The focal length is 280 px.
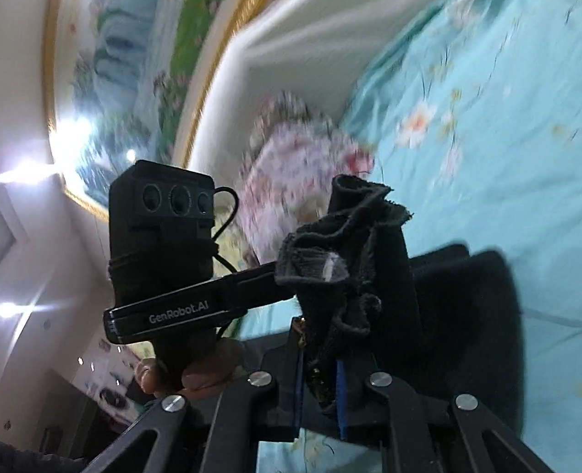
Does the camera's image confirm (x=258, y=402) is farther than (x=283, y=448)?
No

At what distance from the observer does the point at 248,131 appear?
0.643m

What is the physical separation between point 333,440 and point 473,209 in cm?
23.7

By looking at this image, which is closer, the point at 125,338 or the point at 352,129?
the point at 125,338

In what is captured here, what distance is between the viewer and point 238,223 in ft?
2.658

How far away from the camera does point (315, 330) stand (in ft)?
0.336

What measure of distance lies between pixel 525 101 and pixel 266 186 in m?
0.545

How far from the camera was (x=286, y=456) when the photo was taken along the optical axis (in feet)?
0.822

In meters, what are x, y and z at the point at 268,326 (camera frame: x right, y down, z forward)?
(-0.050, 0.191, 0.582)

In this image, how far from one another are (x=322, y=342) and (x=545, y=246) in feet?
0.451

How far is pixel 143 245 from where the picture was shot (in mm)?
152

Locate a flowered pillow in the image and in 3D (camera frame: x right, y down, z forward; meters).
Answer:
(291, 152), at (0.000, -0.176, 0.579)

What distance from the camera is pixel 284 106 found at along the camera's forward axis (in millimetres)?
571

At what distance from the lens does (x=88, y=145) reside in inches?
45.79

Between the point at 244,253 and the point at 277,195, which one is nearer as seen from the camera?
the point at 277,195

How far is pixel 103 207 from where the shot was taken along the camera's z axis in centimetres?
155.2

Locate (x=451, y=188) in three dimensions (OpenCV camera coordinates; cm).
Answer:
(15.8, -5.1, 24.7)

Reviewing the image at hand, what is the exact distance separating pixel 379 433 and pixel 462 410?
25 millimetres

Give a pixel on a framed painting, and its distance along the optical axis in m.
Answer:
(145, 42), 0.735 m
